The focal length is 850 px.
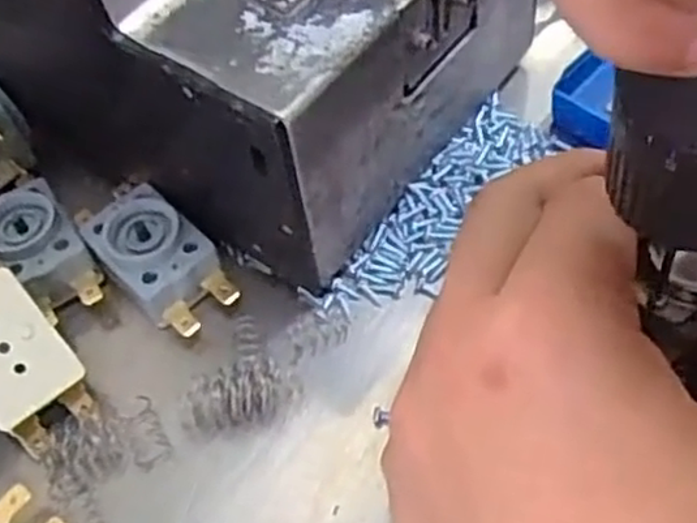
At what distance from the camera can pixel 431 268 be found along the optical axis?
10.10 inches

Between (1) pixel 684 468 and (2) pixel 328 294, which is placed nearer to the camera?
(1) pixel 684 468

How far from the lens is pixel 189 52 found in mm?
204

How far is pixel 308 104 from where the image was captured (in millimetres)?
193

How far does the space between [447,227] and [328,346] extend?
0.176 feet

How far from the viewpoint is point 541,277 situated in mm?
166

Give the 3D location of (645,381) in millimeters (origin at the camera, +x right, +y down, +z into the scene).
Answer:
(55, 22, 155)

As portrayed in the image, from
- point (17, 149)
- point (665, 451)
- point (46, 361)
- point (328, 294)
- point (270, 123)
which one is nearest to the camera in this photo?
point (665, 451)

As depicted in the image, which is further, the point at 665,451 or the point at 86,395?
the point at 86,395

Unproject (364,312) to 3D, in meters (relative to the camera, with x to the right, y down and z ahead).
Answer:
(0.005, 0.015, 0.251)

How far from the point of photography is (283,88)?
19.5 centimetres

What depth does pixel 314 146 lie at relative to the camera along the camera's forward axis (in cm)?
20.5

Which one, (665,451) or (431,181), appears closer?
(665,451)

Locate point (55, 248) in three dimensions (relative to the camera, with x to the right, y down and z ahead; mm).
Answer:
(-87, -4, 252)

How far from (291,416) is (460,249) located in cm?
7.3

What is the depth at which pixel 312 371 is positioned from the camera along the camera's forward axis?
0.792 ft

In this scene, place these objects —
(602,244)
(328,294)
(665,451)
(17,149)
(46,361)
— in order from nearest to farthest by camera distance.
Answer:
(665,451) < (602,244) < (46,361) < (328,294) < (17,149)

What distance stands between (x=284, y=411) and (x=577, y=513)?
10.5cm

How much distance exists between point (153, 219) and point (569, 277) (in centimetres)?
13.6

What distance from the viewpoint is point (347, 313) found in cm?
25.1

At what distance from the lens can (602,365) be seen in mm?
155

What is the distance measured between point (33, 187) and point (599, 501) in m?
0.198

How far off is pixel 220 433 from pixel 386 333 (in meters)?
0.055
